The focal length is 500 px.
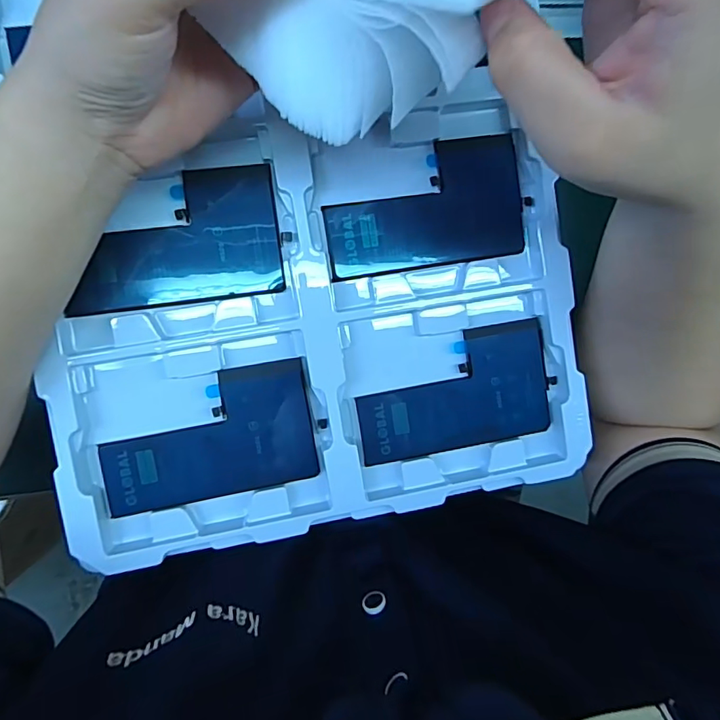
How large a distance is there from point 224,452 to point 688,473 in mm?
249

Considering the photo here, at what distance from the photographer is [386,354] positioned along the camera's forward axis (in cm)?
27.9

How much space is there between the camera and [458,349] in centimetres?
28.1

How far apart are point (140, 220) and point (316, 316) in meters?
0.10

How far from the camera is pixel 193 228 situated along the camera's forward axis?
0.835ft

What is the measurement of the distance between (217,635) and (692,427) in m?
0.28

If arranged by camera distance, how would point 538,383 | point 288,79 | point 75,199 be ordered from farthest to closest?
point 538,383 → point 75,199 → point 288,79

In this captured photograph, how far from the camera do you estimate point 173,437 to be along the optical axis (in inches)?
10.30

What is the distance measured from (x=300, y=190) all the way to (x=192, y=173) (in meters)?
0.06

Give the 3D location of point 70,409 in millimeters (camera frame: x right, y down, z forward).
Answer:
(-143, 24, 250)

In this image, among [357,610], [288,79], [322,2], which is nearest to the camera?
[322,2]

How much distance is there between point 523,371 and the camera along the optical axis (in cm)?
28.6

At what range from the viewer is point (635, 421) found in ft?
1.03

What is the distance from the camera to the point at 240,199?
25.7 centimetres

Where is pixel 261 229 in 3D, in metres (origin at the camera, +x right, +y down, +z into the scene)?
(-0.051, -0.068, 0.258)

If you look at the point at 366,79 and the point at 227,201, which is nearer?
the point at 366,79

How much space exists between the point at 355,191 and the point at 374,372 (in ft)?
0.32

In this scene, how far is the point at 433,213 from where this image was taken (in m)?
0.27

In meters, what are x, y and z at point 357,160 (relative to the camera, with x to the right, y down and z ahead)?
(-0.001, -0.106, 0.265)

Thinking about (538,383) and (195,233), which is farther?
(538,383)

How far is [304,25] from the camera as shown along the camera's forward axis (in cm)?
15.1

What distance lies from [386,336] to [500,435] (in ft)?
0.28
